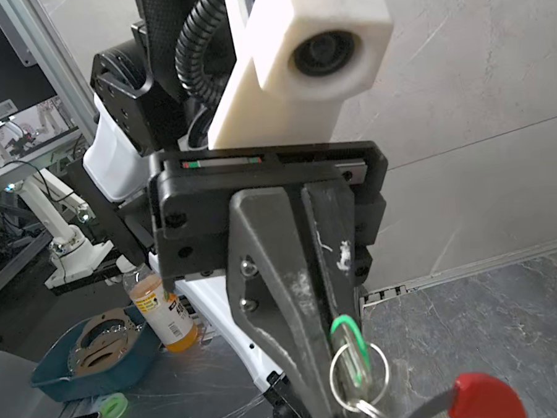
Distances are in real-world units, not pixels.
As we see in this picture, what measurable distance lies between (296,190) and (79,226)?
1296 mm

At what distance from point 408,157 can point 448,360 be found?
306 mm

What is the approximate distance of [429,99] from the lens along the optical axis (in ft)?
2.050

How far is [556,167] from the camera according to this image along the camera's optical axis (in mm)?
640

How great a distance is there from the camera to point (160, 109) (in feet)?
0.865

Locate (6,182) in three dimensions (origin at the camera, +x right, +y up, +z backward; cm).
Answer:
(-53.1, 4.6, -91.6)

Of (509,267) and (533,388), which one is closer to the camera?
(533,388)

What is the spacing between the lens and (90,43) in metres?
0.656

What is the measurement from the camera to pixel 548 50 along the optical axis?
1.868ft

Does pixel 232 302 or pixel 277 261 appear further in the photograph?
pixel 232 302

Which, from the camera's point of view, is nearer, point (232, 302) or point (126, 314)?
point (232, 302)

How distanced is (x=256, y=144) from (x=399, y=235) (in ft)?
2.001

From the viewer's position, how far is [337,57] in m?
0.119

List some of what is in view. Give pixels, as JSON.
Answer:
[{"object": "thin dark grey wire keyring", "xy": [437, 406]}, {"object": "silver metal split ring", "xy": [358, 375]}]

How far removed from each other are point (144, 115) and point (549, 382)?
513 mm

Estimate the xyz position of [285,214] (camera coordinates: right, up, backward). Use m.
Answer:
(0.003, -0.002, -0.150)

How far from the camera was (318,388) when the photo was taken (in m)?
0.129

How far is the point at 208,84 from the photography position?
7.25 inches
